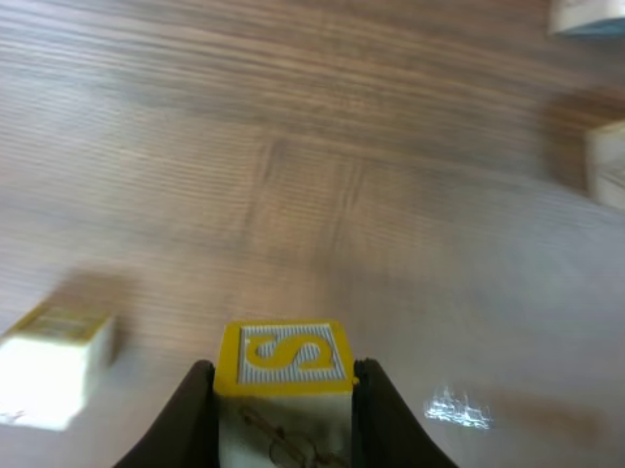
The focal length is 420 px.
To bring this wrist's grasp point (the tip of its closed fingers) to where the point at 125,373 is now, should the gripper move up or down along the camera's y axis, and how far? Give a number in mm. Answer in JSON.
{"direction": "down", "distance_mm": 26}

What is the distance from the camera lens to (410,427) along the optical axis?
0.214 feet

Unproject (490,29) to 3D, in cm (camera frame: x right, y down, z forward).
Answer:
(6.2, -7.2, 15.0)

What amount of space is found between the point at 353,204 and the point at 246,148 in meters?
0.045

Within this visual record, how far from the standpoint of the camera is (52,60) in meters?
0.138

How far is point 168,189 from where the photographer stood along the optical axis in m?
0.155

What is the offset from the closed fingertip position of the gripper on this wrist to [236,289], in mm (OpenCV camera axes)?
(-24, -12, 74)

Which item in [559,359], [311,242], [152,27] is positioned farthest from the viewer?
[559,359]

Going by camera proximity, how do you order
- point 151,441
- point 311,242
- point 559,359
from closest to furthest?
point 151,441, point 311,242, point 559,359

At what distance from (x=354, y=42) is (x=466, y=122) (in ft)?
0.166

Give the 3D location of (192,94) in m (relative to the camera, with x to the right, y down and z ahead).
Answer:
(-0.042, -0.049, 0.146)

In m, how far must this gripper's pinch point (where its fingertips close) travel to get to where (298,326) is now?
0.014

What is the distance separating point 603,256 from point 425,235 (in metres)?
0.077

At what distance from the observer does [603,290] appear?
7.28 inches

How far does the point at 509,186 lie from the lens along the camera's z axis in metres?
0.167

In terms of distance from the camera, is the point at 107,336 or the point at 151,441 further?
the point at 107,336

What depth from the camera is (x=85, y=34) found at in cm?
13.7

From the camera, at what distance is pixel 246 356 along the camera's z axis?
9.0 centimetres

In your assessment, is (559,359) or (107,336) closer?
(107,336)

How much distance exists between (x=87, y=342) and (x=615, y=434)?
242 mm

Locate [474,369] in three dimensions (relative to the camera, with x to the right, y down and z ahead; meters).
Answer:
(0.071, 0.060, 0.190)

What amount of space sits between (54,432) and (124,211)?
10.9 cm

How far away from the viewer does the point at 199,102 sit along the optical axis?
0.483 feet

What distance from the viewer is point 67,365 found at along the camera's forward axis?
0.471 ft

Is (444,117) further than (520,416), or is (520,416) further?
(520,416)

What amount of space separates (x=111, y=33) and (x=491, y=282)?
0.563ft

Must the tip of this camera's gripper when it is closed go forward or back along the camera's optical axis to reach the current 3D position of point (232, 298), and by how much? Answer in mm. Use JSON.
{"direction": "forward", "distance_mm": 75}
